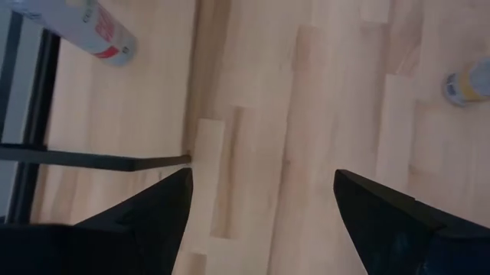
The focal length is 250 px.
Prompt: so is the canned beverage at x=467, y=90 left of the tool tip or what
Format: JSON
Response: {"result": false}

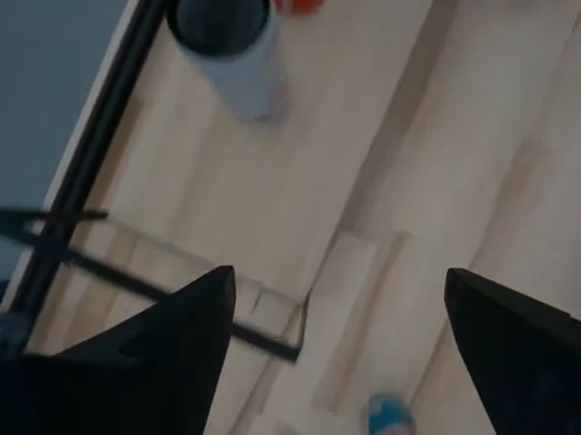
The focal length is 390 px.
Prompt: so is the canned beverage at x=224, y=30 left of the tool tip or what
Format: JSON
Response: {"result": true}

